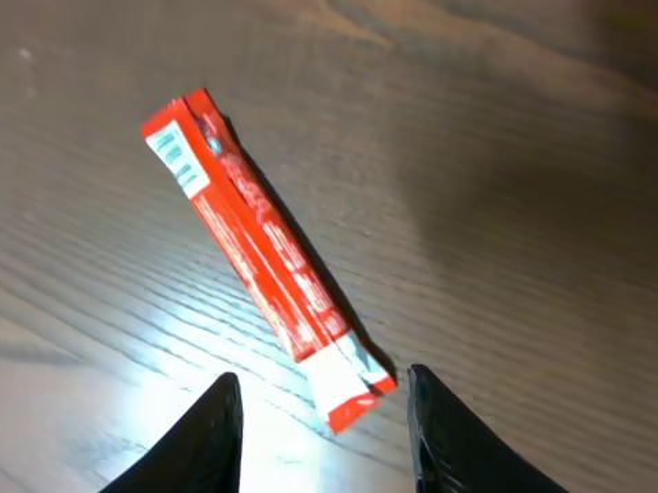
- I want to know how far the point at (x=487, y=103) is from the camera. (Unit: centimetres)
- Around 18.0 cm
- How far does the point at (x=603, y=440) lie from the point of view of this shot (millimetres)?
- Around 181 mm
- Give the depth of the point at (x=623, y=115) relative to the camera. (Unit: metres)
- Around 0.174 m
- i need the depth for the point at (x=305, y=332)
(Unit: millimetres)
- Around 188 mm
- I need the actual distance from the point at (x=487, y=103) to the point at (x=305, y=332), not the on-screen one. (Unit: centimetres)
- Around 12.0 cm
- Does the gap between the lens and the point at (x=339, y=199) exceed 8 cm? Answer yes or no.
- Yes
